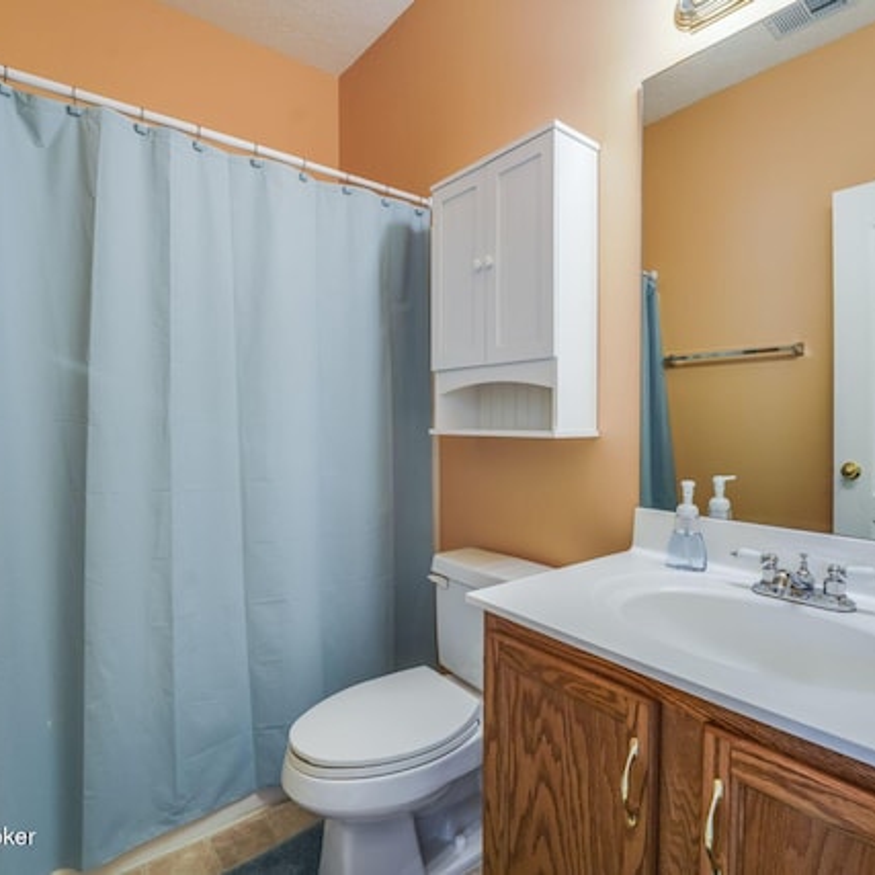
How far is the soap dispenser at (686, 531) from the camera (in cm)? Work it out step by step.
Edge pixels: (686, 479), (686, 570)
Real size: about 19.8 cm
Apparent size = 570 - 479 = 91 px
Focal length: about 540 px
Depth = focal length * real size / apparent size = 540 * 19.8 / 91 = 117.5 cm
